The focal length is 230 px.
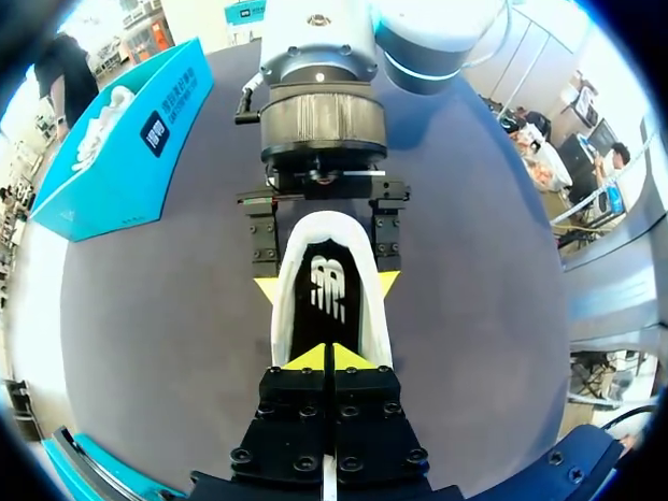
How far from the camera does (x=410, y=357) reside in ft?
0.68

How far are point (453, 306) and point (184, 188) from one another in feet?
1.24

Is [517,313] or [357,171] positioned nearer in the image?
[357,171]

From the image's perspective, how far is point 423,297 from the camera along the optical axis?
229 millimetres

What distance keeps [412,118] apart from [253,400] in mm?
457

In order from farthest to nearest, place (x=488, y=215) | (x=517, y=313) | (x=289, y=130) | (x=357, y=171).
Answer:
(x=488, y=215) → (x=517, y=313) → (x=357, y=171) → (x=289, y=130)

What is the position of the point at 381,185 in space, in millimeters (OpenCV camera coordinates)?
(34, -48, 159)

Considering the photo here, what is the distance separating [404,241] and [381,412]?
208 mm

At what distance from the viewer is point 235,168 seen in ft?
0.90

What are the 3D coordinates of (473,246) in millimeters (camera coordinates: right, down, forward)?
(179, -6, 252)

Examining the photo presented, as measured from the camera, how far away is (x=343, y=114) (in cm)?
8.6

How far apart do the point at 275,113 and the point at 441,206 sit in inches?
9.59

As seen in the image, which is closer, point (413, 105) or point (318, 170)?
point (318, 170)

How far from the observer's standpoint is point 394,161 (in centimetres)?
28.7

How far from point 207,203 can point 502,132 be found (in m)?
0.58

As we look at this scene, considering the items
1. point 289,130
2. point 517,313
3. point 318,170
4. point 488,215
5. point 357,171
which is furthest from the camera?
point 488,215

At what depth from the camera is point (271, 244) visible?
0.566 ft

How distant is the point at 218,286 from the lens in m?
0.22

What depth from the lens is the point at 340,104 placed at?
8.5 centimetres

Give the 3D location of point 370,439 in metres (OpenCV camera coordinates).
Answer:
(0.011, 0.056, 0.050)

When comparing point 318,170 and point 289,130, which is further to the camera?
point 318,170

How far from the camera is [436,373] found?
0.20 m

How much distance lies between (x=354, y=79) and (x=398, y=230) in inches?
4.93
